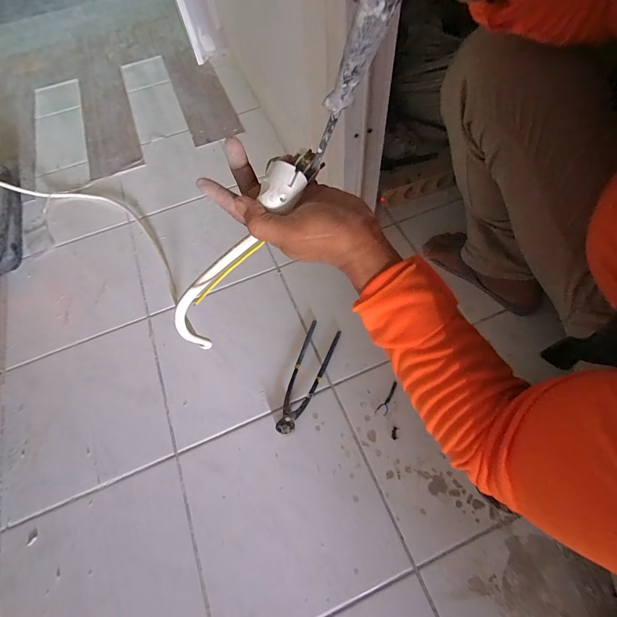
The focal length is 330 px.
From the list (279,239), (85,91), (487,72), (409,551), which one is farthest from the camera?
(85,91)

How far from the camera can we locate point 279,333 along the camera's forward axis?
681 mm

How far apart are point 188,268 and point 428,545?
714 mm

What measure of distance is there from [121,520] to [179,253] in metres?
0.551

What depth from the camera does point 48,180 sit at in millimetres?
964

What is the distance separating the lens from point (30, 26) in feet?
4.964

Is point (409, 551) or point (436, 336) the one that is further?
point (409, 551)

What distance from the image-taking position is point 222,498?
0.540m

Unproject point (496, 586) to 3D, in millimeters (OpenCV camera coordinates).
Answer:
(272, 402, 451)

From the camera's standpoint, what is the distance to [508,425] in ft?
0.775

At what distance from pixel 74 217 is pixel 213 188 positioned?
81.1 cm

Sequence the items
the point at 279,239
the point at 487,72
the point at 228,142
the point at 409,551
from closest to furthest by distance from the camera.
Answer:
the point at 279,239 → the point at 228,142 → the point at 487,72 → the point at 409,551

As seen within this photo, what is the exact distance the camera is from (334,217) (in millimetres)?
261

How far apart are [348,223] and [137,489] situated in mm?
578

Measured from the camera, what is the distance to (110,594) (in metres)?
0.487

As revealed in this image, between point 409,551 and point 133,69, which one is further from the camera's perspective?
point 133,69

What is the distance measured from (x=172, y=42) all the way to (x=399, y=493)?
168.3 centimetres

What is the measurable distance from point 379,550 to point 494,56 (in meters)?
0.660

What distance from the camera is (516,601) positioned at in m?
0.439

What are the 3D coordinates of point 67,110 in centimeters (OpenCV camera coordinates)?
(-81.6, -66.8, 115.0)

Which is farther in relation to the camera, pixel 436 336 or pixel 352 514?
pixel 352 514

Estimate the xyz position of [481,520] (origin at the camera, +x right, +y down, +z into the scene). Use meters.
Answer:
(0.272, 0.333, 0.493)

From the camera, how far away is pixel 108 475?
57.0cm
